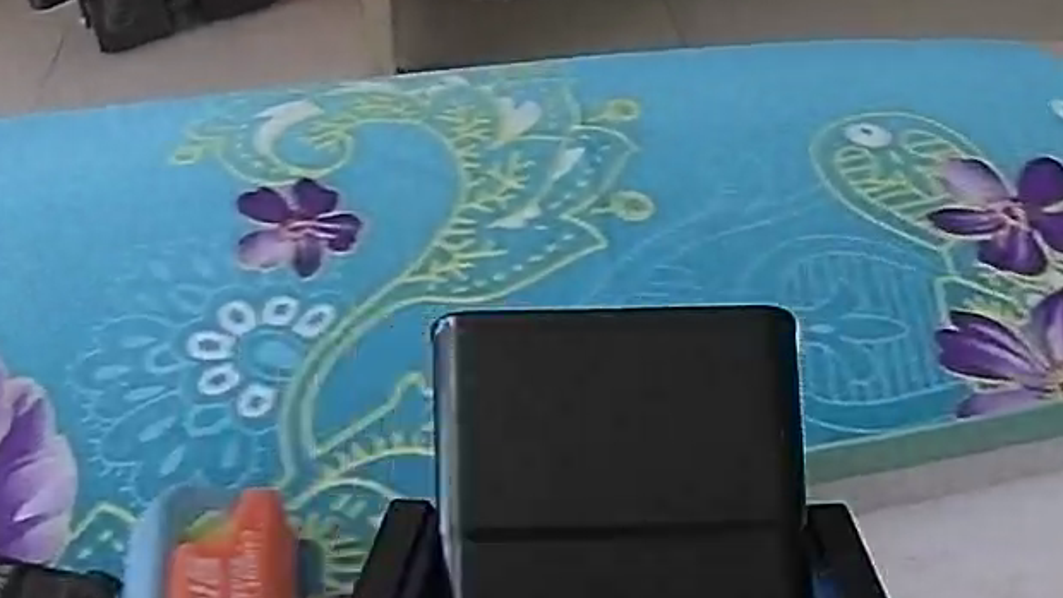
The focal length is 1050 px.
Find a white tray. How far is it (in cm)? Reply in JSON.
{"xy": [1019, 532], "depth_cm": 26.1}
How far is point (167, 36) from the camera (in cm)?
117.4
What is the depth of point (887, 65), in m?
0.412
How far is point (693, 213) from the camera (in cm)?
34.6
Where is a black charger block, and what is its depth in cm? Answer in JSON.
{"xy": [619, 463], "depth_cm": 10.6}
